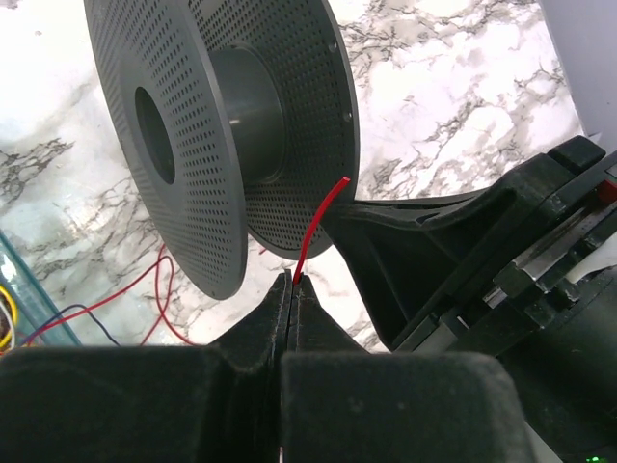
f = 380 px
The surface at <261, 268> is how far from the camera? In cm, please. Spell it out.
Thirty-six centimetres
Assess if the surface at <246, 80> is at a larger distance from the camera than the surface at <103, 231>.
No
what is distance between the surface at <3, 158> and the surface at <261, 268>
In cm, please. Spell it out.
Twenty-two centimetres
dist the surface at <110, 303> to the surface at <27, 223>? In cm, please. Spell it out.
Nine centimetres
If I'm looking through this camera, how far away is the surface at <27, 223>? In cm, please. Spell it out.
Twenty-eight centimetres
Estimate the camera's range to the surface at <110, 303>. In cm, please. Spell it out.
Thirty-one centimetres
